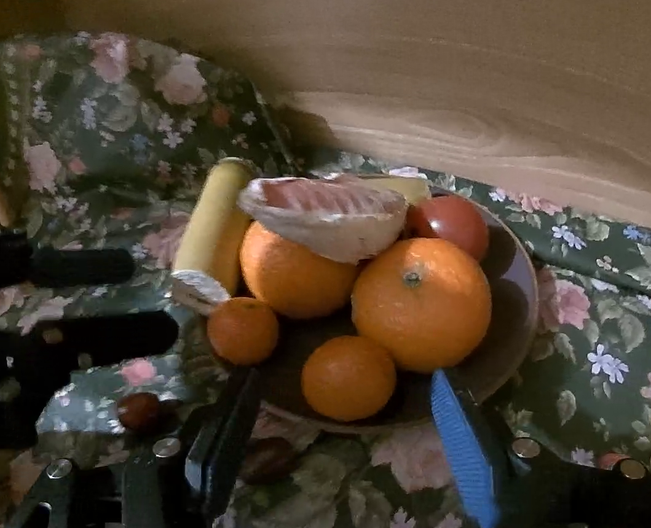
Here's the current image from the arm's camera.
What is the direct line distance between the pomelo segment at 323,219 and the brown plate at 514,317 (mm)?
~115 mm
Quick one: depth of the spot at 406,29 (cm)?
~24.4 cm
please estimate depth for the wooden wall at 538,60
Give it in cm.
~21.2 cm
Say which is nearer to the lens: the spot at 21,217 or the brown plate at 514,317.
the brown plate at 514,317
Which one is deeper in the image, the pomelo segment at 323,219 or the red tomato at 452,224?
the red tomato
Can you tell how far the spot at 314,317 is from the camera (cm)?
~18.8 cm
